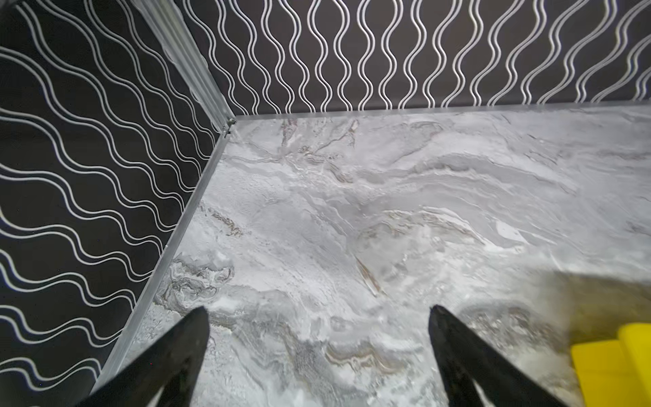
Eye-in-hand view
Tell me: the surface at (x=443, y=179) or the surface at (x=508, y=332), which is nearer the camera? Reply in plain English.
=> Closer: the surface at (x=508, y=332)
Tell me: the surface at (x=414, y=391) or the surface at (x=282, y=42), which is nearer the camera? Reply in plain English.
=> Closer: the surface at (x=414, y=391)
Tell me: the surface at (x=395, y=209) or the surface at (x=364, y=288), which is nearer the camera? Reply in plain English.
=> Closer: the surface at (x=364, y=288)
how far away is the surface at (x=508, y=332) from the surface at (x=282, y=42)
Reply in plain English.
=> Just about 50.0 centimetres.
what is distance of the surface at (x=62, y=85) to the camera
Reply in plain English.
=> Roughly 26.9 centimetres.
